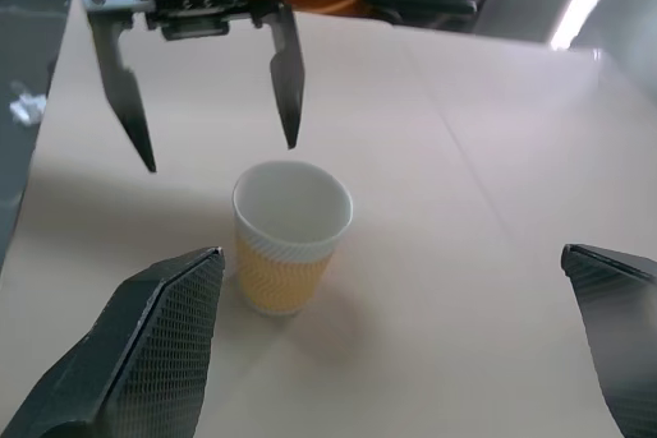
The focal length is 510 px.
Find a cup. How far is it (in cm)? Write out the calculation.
Pixel: (292, 206)
Edges: (292, 161), (292, 313)
Apparent span = 313 - 161 = 152 px
Physical span ~ 10.5 cm
Distance = focal length * physical span / apparent span = 510 * 10.5 / 152 = 35.2 cm
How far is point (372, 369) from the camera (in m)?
0.341
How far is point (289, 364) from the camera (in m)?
0.328
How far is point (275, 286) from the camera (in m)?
0.323
